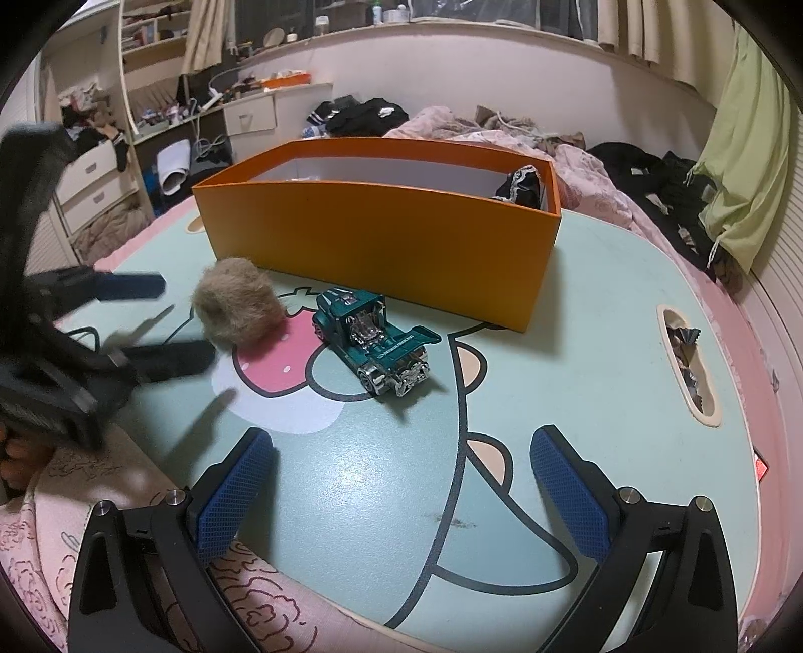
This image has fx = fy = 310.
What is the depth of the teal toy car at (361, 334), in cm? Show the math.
Physical span ≈ 6.4 cm
Edge pixels: (315, 303), (426, 379)
Span in the image = √((426 - 315)² + (379 - 303)²) = 135 px
Depth = focal length × physical span / span in the image = 310 × 6.4 / 135 = 14.7 cm
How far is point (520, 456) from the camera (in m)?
0.112
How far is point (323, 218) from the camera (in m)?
0.157
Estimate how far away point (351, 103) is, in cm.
114.9
